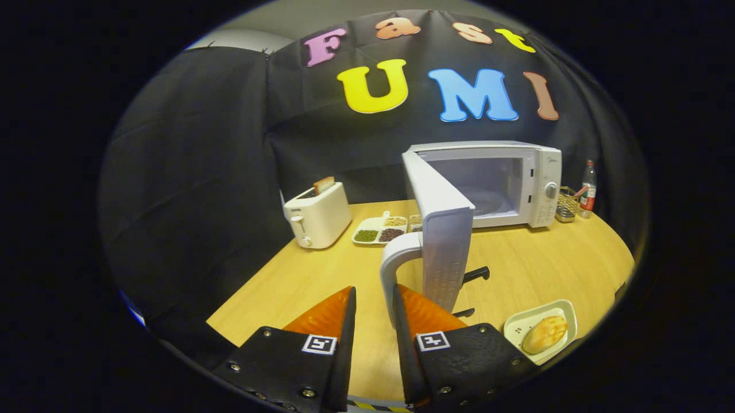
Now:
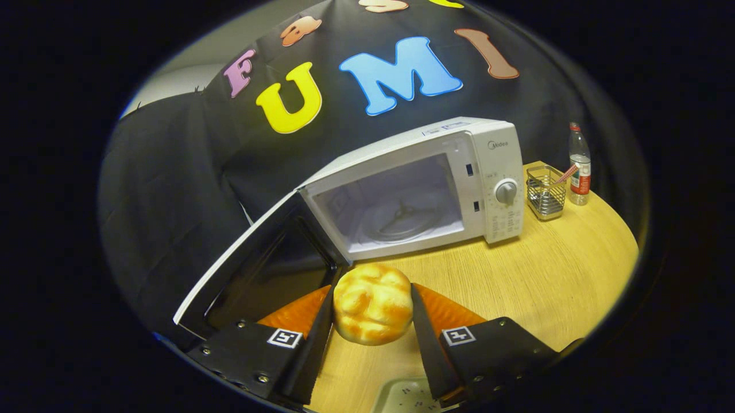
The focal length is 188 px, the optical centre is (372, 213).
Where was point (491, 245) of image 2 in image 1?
[532, 230]
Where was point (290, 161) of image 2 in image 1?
[354, 138]
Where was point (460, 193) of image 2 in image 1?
[523, 186]
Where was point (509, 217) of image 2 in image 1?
[549, 209]
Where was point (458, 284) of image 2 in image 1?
[518, 249]
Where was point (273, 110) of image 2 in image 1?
[354, 89]
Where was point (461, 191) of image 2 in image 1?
[524, 186]
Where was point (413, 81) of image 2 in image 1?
[484, 104]
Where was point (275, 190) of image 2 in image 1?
[325, 162]
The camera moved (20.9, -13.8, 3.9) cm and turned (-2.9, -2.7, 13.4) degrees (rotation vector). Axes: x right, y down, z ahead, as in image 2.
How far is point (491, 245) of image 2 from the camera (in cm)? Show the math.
Same point in image 1: (532, 230)
Lens distortion: too large to triangulate
Estimated depth ≈ 30.4 cm
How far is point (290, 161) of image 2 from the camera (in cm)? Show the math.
Same point in image 1: (354, 138)
Lens distortion: too large to triangulate
Estimated depth ≈ 70.3 cm
